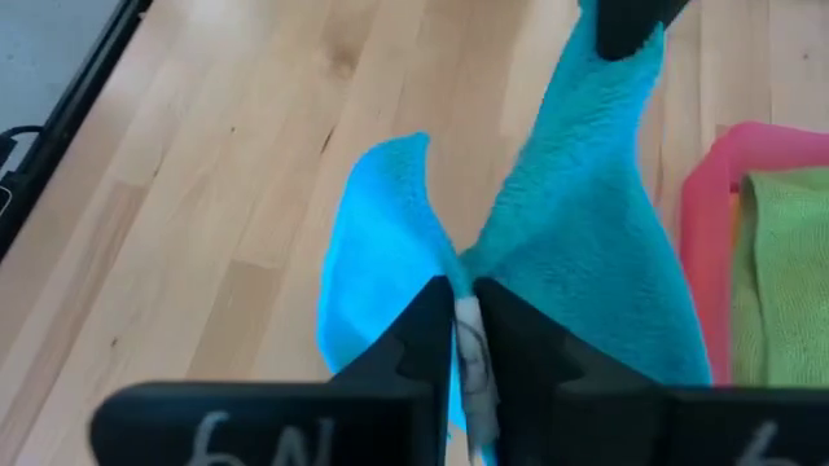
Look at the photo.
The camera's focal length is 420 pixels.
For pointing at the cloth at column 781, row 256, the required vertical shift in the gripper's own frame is down.
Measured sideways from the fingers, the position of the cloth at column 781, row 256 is 9 in to the right.
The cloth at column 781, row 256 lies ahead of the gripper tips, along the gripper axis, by 6 in.
